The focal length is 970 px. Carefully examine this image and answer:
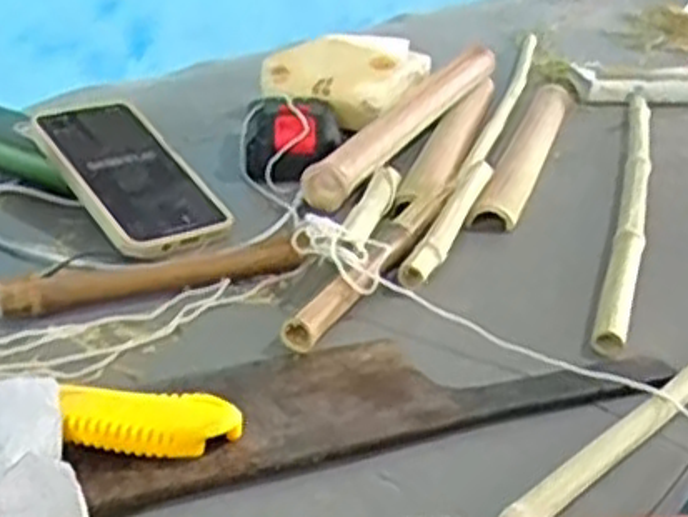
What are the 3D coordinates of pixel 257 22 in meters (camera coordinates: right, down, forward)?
(-0.153, -0.418, 1.730)

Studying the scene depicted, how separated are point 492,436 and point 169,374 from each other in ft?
0.571

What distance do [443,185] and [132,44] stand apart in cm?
97.8

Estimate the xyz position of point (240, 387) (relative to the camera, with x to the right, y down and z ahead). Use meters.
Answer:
(-0.053, 0.066, 0.501)

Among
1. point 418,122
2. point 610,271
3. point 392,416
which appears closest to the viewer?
point 392,416

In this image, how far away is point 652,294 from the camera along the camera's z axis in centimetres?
59.9

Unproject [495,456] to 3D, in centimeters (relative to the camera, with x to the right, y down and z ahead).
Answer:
(7.3, 9.5, 46.8)

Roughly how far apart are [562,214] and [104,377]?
0.371 meters

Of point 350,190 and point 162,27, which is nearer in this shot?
point 350,190

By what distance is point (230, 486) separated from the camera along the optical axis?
43.1 cm

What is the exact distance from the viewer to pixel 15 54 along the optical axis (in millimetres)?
1424

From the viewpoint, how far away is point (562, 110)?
929 millimetres

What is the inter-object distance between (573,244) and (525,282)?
8.5 cm

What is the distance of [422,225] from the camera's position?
0.647 meters

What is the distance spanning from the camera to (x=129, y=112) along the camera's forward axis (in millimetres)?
757

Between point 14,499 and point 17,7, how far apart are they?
1.143 metres

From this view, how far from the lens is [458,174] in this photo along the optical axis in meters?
0.753

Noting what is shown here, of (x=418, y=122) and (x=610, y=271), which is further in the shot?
(x=418, y=122)

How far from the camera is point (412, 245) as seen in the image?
2.071ft

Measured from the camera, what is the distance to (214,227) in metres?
0.655

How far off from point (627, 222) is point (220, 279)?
285 millimetres

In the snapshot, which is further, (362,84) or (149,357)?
(362,84)

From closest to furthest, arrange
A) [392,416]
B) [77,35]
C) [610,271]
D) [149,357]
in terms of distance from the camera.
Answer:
1. [392,416]
2. [149,357]
3. [610,271]
4. [77,35]
